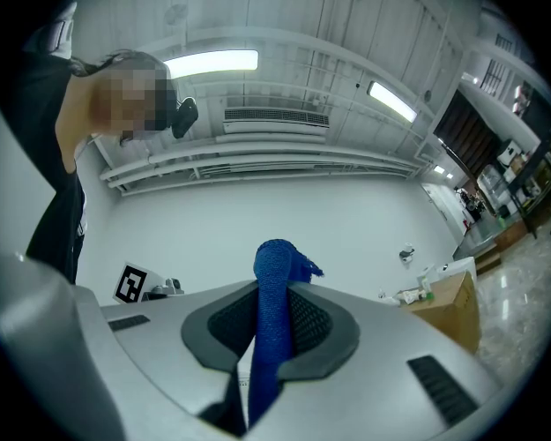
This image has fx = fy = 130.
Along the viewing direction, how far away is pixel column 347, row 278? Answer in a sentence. Looking through the camera, pixel column 347, row 278 is about 1.20 meters away.
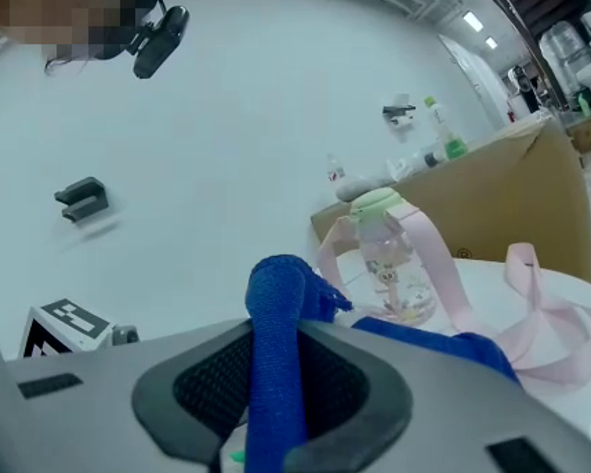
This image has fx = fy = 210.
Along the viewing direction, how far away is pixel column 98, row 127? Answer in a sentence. Looking through the camera, pixel column 98, row 127 is about 0.60 meters away.
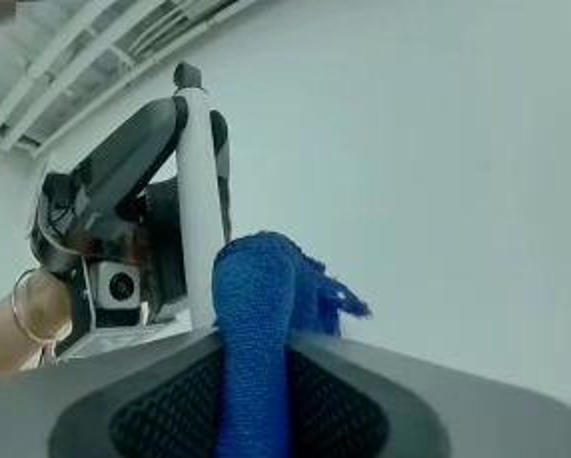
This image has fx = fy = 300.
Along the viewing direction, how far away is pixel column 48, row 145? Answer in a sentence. Looking through the camera, pixel column 48, row 145 is about 1.94 meters away.
